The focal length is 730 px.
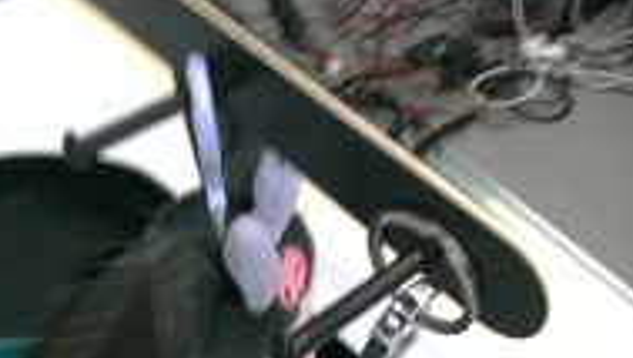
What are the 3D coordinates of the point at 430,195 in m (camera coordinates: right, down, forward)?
(0.022, 0.003, 0.139)

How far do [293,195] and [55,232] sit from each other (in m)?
0.206

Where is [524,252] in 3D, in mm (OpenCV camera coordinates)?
(37, 13, 128)

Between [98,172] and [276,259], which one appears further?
[98,172]

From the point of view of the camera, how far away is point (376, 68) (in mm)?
1503

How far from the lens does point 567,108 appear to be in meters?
1.447

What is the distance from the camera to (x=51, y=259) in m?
0.359

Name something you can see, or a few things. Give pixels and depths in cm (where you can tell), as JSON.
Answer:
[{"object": "plush", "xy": [229, 309], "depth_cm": 20.1}, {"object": "clasp", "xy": [413, 286]}]

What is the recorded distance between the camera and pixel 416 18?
63.30 inches

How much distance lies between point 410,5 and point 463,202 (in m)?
1.566

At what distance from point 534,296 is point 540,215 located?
3.916 ft

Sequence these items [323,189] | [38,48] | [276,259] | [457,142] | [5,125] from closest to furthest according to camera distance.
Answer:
[323,189]
[276,259]
[5,125]
[38,48]
[457,142]

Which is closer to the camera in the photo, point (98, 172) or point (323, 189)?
point (323, 189)

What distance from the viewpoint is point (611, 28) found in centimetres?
158.5

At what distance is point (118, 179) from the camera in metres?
0.373

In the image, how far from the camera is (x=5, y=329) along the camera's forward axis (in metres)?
0.333

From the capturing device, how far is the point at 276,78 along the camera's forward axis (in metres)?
0.160

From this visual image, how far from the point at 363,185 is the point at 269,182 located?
5.2cm
